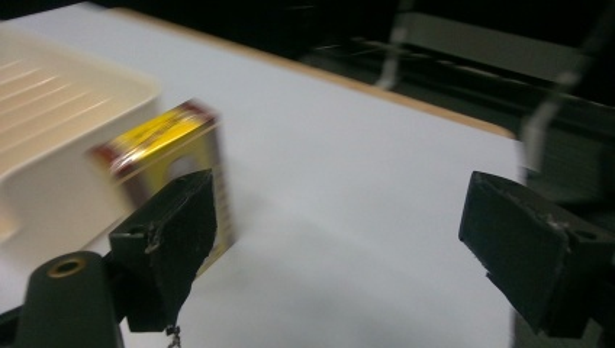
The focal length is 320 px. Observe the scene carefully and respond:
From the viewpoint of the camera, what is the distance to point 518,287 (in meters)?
0.073

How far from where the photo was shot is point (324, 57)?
1868 millimetres

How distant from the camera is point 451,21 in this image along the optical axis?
1.453 m

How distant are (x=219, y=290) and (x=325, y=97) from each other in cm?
28.1

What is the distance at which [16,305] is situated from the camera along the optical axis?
0.207 metres

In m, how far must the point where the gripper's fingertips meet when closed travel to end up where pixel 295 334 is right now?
0.136

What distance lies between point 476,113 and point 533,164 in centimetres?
36.3

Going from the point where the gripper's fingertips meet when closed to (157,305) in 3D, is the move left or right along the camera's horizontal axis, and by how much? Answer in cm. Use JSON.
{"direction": "left", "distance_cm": 4.0}

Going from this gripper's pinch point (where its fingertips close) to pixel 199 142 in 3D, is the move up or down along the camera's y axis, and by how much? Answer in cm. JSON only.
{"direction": "up", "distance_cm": 2.3}

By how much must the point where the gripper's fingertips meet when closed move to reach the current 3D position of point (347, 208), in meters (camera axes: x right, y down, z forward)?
(0.027, 0.024, 0.171)

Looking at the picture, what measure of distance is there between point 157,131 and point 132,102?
0.141 m

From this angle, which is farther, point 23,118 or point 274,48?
point 274,48

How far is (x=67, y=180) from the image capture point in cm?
19.6

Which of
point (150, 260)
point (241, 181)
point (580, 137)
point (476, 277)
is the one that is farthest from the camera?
point (580, 137)

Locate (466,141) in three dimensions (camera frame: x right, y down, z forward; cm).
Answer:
(18.6, -3.8, 36.6)

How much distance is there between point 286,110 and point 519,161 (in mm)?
271

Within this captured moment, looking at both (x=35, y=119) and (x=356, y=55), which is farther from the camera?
(x=356, y=55)

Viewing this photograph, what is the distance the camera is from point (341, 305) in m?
0.220

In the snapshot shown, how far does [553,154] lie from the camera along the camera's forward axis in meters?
1.454

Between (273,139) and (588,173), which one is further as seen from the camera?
(588,173)

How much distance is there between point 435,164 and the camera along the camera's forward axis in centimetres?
33.3

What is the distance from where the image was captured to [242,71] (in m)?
0.457

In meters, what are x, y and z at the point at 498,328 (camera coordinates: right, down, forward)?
(0.131, 0.106, 0.214)

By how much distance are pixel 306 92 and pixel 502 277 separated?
14.74 inches

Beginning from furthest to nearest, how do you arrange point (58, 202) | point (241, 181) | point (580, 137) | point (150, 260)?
point (580, 137)
point (241, 181)
point (58, 202)
point (150, 260)

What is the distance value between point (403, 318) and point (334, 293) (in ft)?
0.164

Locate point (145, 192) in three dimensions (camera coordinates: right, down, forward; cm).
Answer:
(-7.8, 0.9, 15.2)
